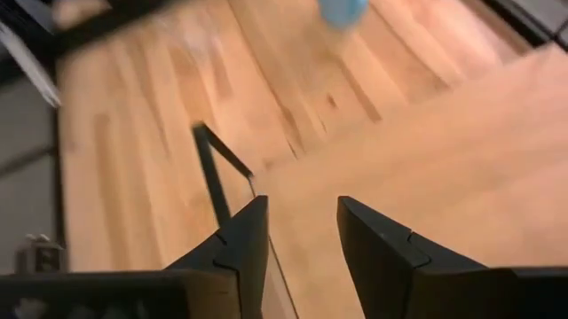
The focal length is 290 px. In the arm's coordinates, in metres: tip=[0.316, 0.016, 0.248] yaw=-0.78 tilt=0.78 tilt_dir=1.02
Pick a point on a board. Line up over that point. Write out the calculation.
Board: pixel (426, 159)
Where the gripper would land: (341, 256)
Offset right in the picture ~ 0.104 m
Offset up in the picture ~ 0.099 m
Picture right, in the arm's axes = (cos(yaw), sin(yaw)) = (cos(-0.78), sin(-0.78)) = (0.711, -0.703)
Picture up, in the arm's axes = (-sin(yaw), cos(yaw)) = (0.703, 0.711)
Move = offset right * picture right + offset up * picture up = 0.104 * (0.711, -0.703) + 0.099 * (0.703, 0.711) = (0.144, -0.003) m
Goal = tip + move = (0.316, 0.016) + (0.144, -0.003) = (0.460, 0.013) m
Length of the move = sqrt(0.144**2 + (-0.003)**2) = 0.144 m
Lined up to begin with (within 0.02 m)? 0.144 >= 0.02, so no
